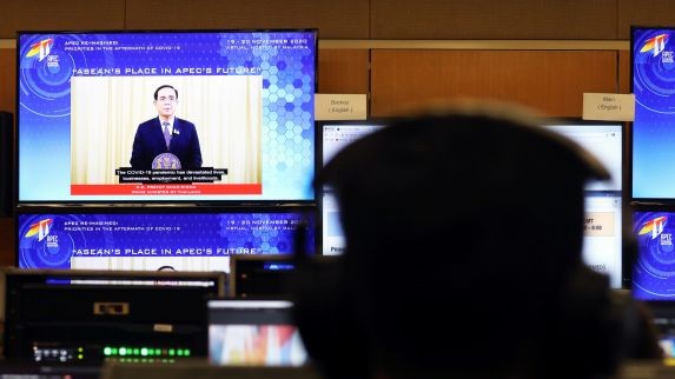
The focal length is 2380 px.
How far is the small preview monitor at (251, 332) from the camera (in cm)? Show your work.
Edges: (207, 352), (306, 353)
Physical span ≈ 21.0 cm
Span in pixels = √((306 - 207)² + (353 - 352)²) = 99 px
Depth = focal length · physical span / span in pixels = 2380 · 21.0 / 99 = 504.8 cm
